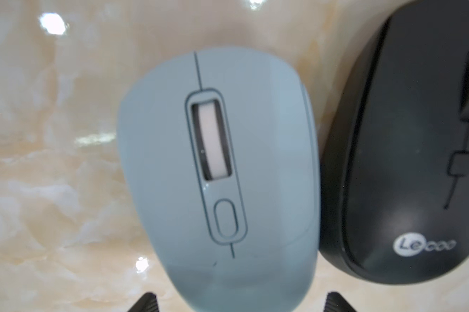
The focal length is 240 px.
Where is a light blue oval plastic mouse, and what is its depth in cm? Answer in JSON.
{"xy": [216, 135], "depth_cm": 6.3}
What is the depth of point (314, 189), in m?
0.071
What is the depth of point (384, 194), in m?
0.072
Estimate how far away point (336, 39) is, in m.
0.077
